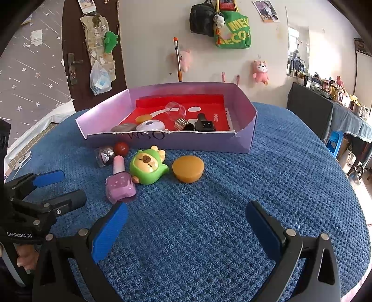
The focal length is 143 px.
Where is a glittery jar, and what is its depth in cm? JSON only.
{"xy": [105, 156], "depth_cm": 19.4}
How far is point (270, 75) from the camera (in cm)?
106.8
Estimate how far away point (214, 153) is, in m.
0.210
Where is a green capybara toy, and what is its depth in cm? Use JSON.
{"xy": [148, 168], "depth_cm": 15.6}
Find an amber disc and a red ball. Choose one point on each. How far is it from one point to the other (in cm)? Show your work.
Amber disc: at (188, 172), depth ≈ 16.2 cm
Red ball: at (121, 148), depth ≈ 20.6 cm
Gap in the image plane ≈ 10.8 cm
Depth gap = 20.6 - 16.2 = 4.4 cm
Distance = √(gap in the image plane² + depth gap²) = √(10.8² + 4.4²) = 11.7 cm
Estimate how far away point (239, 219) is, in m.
0.127
